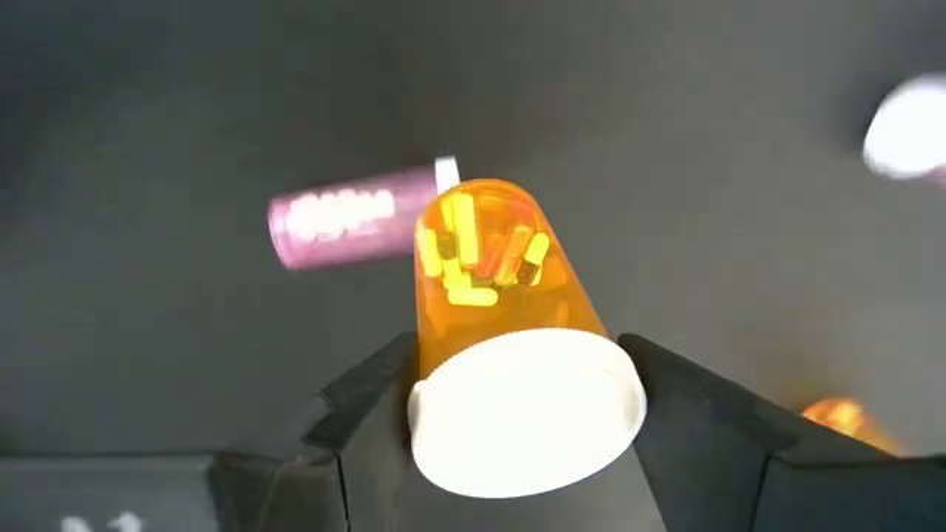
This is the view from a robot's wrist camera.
Does moving the white cap at (526, 411) to where the toppled maroon bottle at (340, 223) is mean moving it farther from the camera or closer to the camera?
farther
Consider the toppled maroon bottle. Is the white cap at (526, 411) to its right or its left in the image?
right
is the white cap at (526, 411) narrow enough for a gripper opening of 90 mm?
yes
To drag the toppled maroon bottle across to the white cap at (526, 411), does it go up or down in the image?
down
